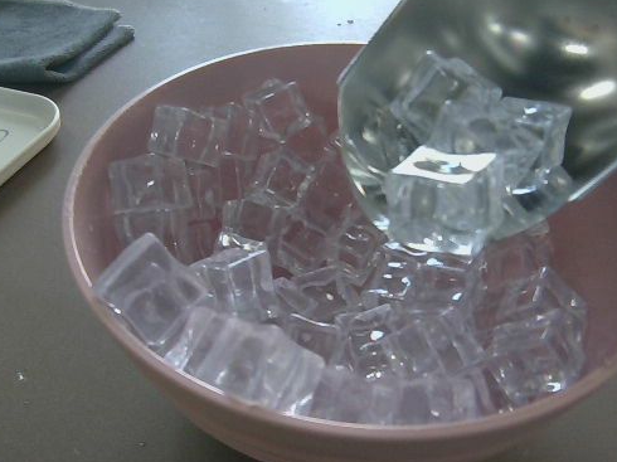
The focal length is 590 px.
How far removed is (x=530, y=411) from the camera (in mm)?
140

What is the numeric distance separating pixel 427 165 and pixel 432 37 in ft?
0.21

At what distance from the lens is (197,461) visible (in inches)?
8.86

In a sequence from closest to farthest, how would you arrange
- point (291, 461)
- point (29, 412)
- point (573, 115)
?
point (291, 461)
point (573, 115)
point (29, 412)

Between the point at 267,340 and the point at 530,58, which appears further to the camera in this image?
the point at 530,58

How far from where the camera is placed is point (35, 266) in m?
0.30

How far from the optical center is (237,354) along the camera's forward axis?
16.7 cm

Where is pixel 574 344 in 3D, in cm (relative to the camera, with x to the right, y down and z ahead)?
(8.9, 3.8, 19.5)

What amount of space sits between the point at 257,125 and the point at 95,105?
207 millimetres

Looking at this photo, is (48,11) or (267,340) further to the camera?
(48,11)

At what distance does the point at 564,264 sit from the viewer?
0.756ft

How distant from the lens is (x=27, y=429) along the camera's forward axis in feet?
0.77

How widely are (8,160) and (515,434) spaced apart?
316 millimetres

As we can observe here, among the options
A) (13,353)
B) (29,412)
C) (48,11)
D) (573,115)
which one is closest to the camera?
(573,115)

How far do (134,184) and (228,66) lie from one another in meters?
0.07

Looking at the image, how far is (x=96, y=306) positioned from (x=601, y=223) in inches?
7.13

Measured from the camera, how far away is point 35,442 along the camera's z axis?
22.9cm

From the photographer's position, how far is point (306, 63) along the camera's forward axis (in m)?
0.27

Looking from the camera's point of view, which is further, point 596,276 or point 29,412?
point 29,412

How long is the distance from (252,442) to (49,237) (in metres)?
0.21

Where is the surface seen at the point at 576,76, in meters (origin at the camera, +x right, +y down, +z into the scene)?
(0.096, -0.055, 0.211)

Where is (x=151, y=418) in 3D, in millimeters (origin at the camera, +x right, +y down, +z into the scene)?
(-64, 77, 238)

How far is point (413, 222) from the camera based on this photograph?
0.615ft
